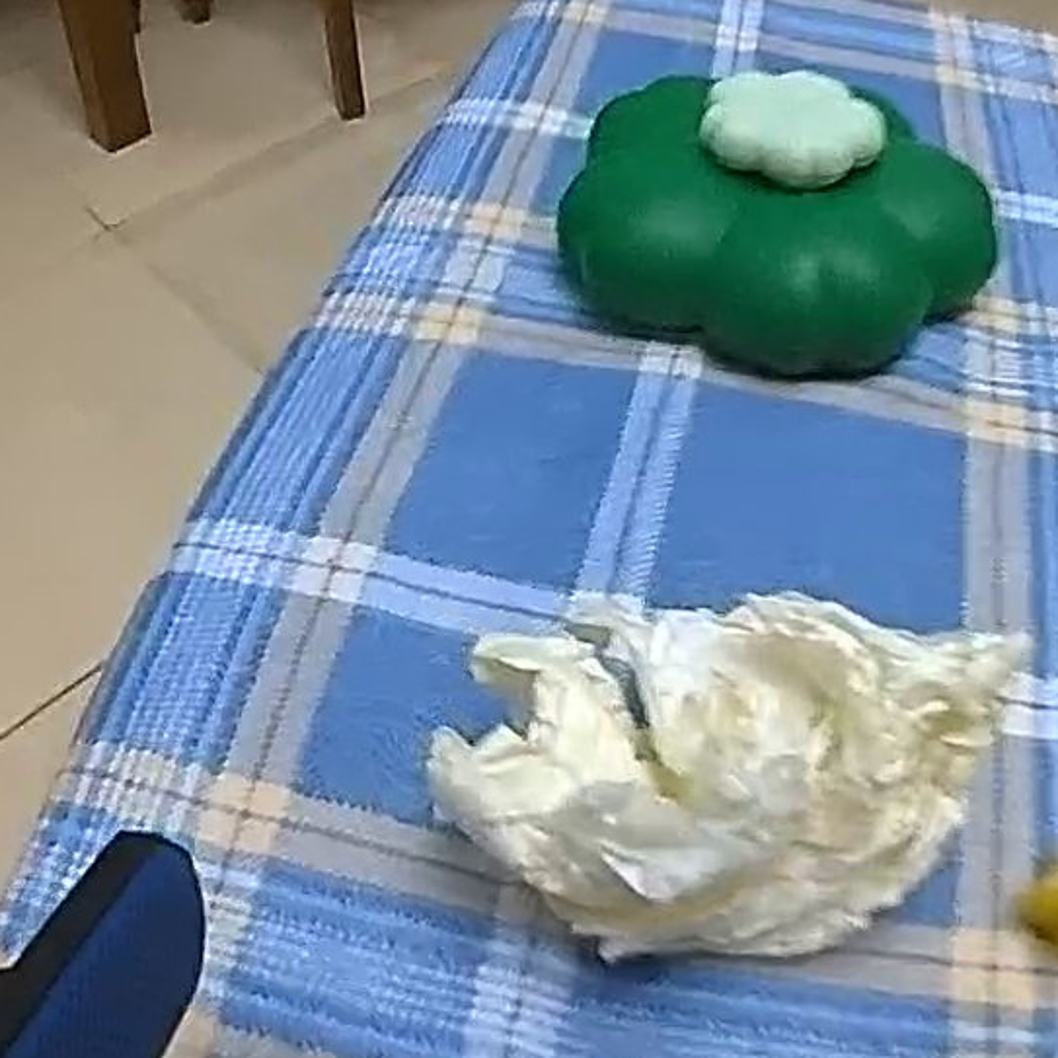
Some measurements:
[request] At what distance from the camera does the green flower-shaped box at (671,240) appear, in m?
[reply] ~0.230 meters
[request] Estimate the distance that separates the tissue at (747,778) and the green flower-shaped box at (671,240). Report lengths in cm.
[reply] ~12.3 centimeters
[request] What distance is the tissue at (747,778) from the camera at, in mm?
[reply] ~141 millimeters
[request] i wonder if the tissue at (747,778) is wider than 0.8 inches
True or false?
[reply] True
